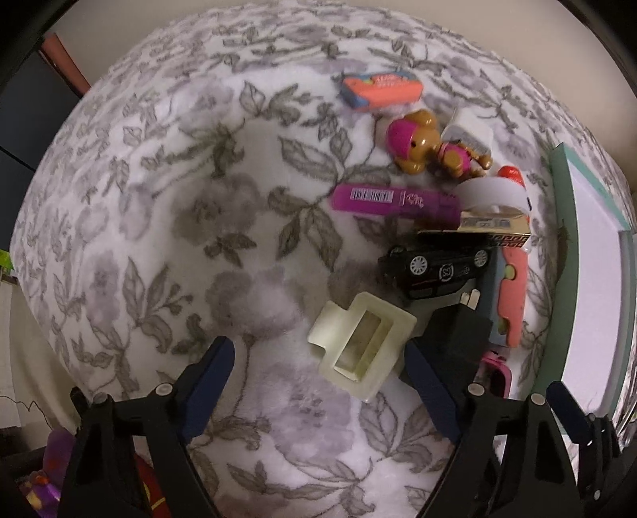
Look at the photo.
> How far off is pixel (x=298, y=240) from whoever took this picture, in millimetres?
154 mm
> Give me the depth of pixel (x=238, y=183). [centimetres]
16.3 cm
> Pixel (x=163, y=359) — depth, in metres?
0.144 m
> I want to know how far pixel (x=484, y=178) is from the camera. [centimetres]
11.6 cm
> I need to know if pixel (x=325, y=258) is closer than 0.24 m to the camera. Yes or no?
yes
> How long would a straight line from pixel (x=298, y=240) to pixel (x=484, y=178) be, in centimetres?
12.6 cm
